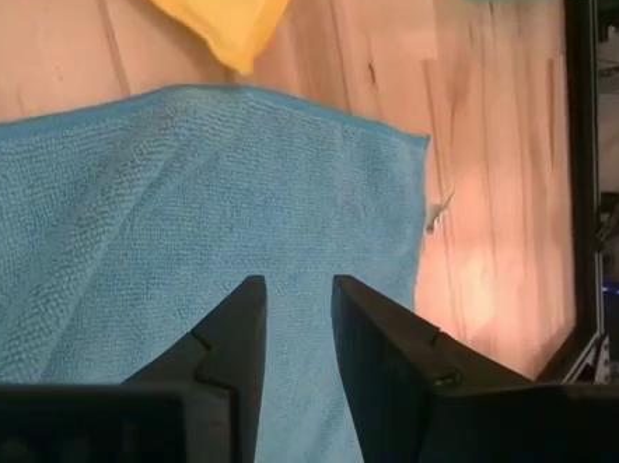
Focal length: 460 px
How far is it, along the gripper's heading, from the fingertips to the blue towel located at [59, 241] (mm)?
47 mm
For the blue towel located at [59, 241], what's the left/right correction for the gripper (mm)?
left: 78 mm
